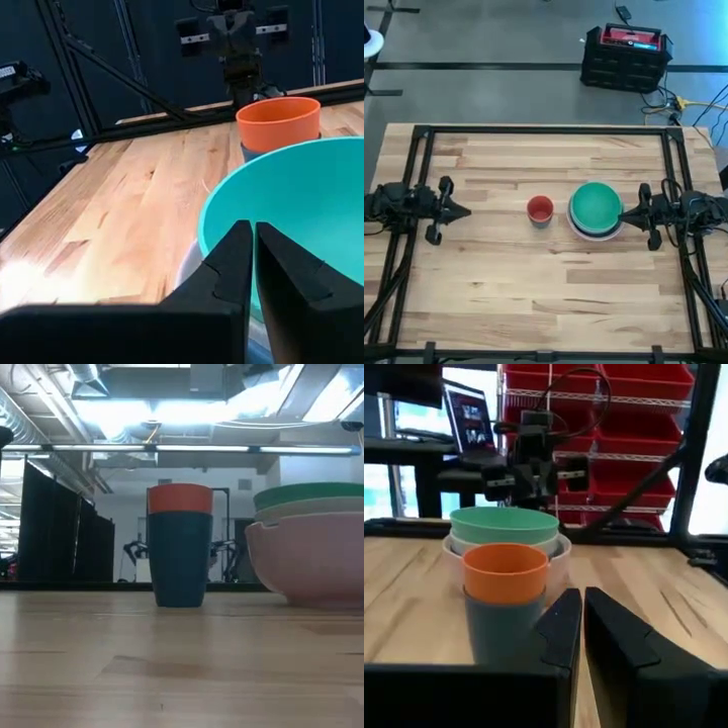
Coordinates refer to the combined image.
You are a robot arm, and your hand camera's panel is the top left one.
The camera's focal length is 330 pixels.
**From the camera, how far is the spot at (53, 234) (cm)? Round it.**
Its depth is about 47 centimetres.

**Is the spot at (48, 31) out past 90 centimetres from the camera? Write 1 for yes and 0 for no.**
0

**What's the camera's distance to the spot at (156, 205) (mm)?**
The spot at (156, 205) sits about 473 millimetres away.

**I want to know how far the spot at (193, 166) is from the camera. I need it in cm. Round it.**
Estimated at 56 centimetres.

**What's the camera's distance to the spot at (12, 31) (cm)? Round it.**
That's 149 centimetres.

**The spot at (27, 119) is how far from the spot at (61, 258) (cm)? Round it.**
143 centimetres

